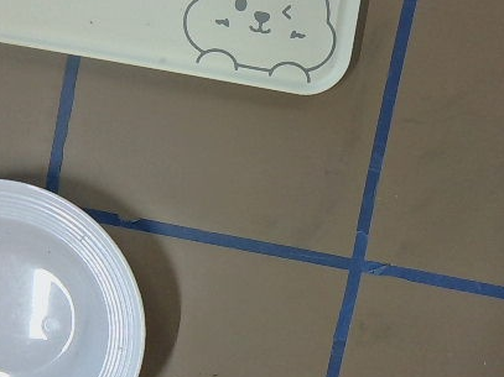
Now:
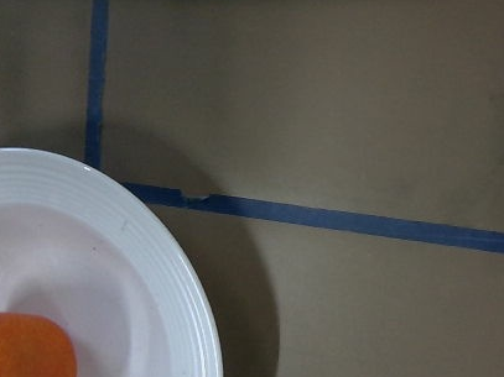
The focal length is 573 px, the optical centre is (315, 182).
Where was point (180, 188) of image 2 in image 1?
[118, 213]
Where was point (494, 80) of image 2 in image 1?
[328, 163]
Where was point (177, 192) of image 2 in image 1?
[116, 215]
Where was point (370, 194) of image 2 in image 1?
[249, 225]
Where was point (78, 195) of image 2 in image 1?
[48, 215]
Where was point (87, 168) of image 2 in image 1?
[57, 197]
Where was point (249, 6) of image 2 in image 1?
[178, 98]
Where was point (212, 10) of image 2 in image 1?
[152, 97]
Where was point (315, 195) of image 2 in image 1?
[212, 224]
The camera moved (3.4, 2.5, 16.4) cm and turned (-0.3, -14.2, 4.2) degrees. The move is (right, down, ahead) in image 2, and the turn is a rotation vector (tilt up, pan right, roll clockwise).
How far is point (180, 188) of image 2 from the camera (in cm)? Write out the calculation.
Same point in image 1: (118, 213)
Lens distortion: small
With the camera's turn undone = (118, 213) rotated by (0.3, 14.2, -4.2) degrees = (270, 217)
Parallax in x = 270 - 180 = 90 px
Pixels from centre = 270 - 315 = -45 px
Depth = (focal length × move right - pixels from centre × move ahead) / parallax = (573 × 3.4 - (-45) × 16.4) / 90 = (1948.2 - (-738)) / 90 = 2686.2 / 90 = 29.8 cm
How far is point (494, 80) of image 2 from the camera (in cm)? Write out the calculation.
Same point in image 1: (328, 163)
Lens distortion: small
With the camera's turn undone = (328, 163) rotated by (0.3, 14.2, -4.2) degrees = (472, 153)
Parallax in y = 153 - 80 = 73 px
Pixels from centre = 153 - 182 = -29 px
Depth = (focal length × move down - pixels from centre × move ahead) / parallax = (573 × 2.5 - (-29) × 16.4) / 73 = (1432.5 - (-475.6)) / 73 = 1908.1 / 73 = 26.1 cm
